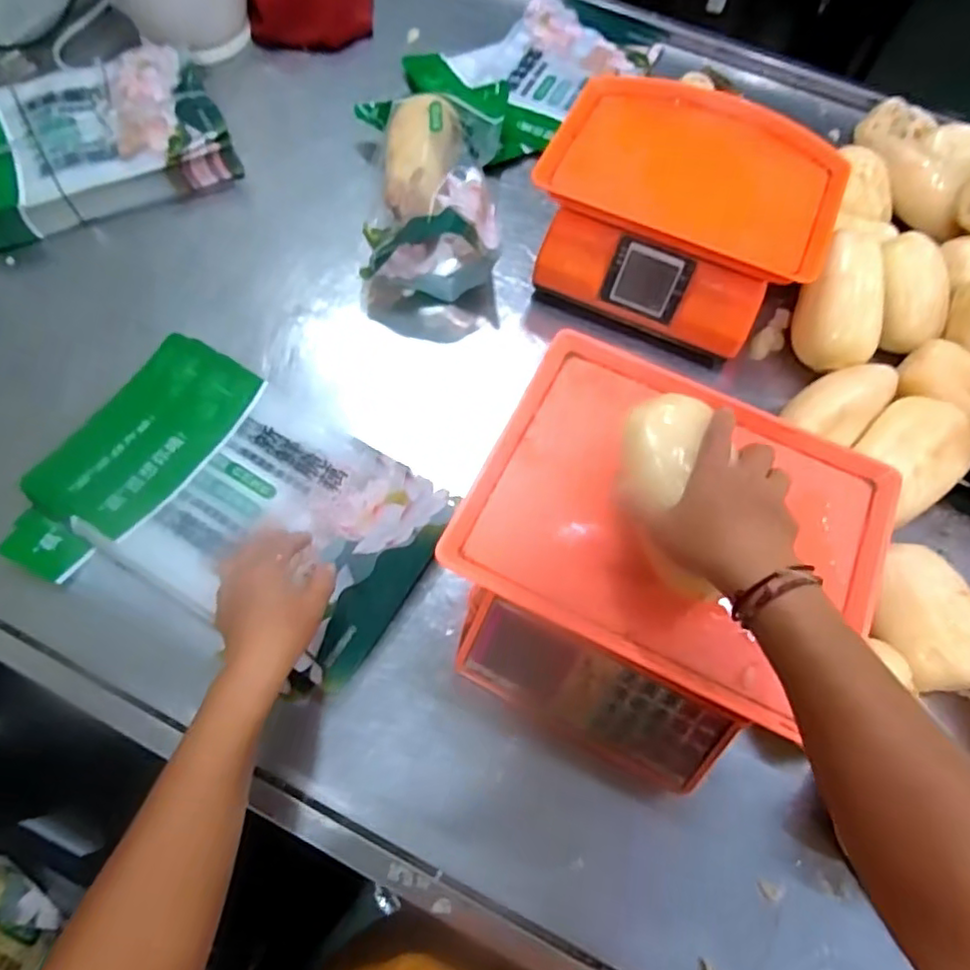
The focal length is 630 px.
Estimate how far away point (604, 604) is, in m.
0.468
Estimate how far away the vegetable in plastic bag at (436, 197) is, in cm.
71.1
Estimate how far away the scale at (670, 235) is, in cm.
69.7
